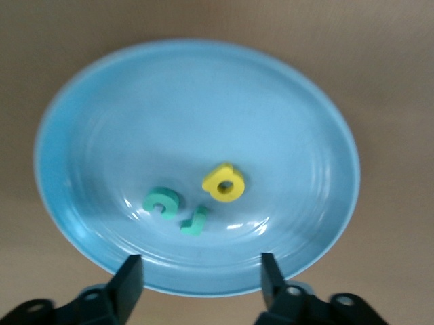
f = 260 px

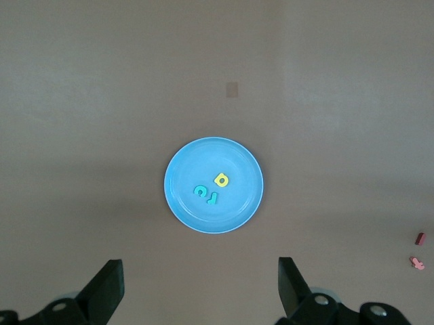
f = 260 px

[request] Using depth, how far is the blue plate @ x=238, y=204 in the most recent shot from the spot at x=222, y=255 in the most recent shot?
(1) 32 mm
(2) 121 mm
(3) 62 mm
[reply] (2)
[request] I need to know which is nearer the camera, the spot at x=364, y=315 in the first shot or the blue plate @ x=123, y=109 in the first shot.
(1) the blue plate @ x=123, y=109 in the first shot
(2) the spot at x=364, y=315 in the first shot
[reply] (2)
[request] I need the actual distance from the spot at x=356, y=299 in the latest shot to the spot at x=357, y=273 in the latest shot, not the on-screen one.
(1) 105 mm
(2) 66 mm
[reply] (2)
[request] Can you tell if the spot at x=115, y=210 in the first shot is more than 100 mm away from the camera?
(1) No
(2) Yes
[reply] (2)
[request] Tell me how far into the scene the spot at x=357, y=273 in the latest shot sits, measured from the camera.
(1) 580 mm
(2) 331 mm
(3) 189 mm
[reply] (1)
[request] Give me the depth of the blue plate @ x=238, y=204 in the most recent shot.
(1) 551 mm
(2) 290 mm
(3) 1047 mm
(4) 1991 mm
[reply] (1)
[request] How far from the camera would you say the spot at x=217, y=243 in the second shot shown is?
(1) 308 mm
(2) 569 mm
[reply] (2)
